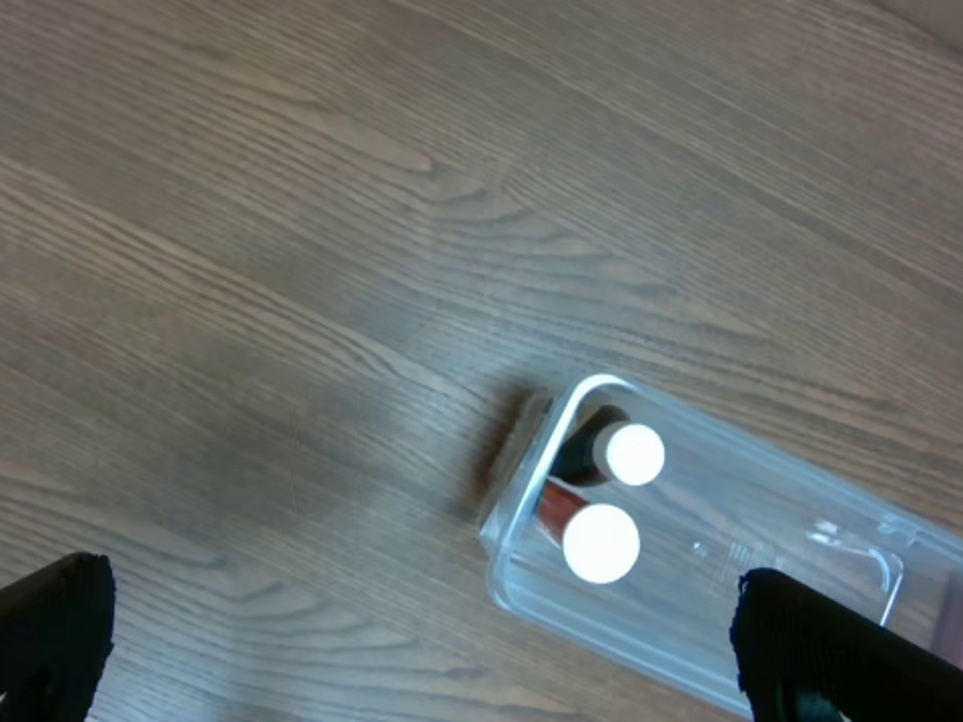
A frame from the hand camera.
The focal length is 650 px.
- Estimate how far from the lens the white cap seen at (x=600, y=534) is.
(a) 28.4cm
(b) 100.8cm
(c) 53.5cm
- (a)
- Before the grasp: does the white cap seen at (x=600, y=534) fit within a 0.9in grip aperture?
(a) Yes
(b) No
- (b)
